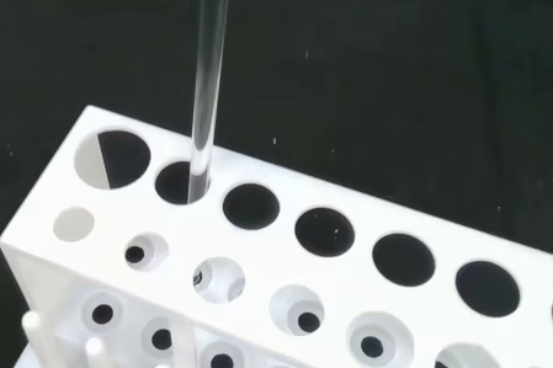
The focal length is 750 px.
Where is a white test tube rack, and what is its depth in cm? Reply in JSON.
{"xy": [329, 280], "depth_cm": 26.1}
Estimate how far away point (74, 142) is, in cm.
30.7
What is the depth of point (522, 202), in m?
0.380
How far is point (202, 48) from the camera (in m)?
0.234
